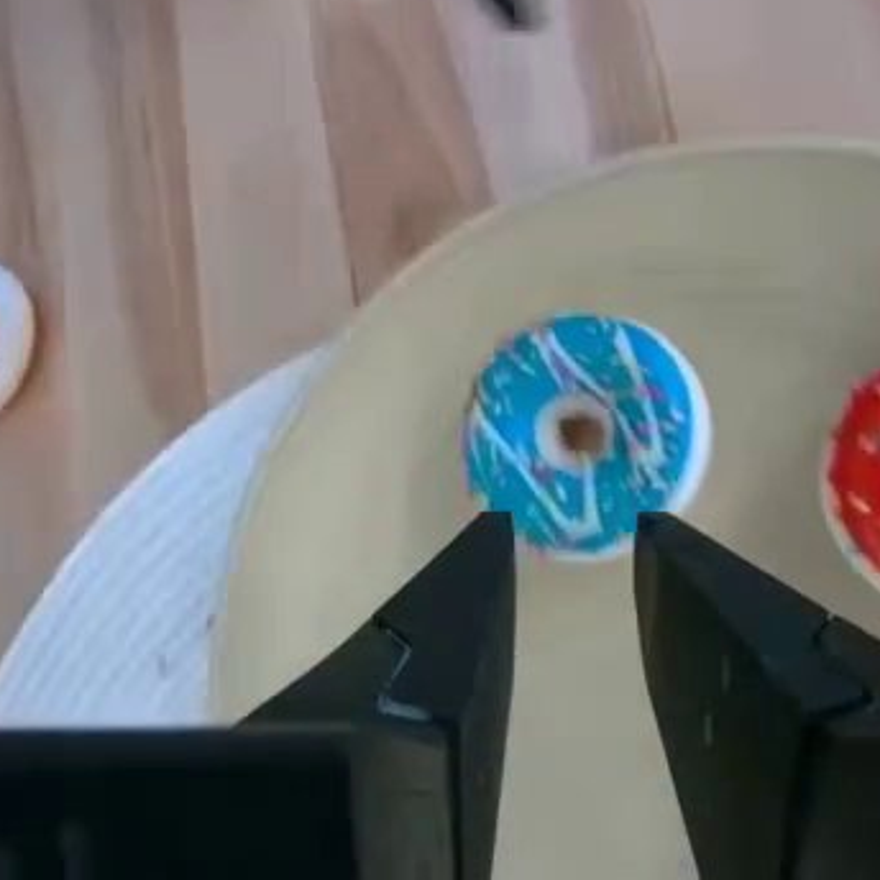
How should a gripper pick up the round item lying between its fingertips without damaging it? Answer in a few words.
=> Grip its outer sides gently
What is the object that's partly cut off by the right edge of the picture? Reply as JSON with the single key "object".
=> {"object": "red donut with light sprinkles"}
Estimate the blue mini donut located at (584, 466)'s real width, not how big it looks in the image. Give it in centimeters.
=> 4.6 centimeters
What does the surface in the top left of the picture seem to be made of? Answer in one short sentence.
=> It seems to be made of wood or a wood-look material.
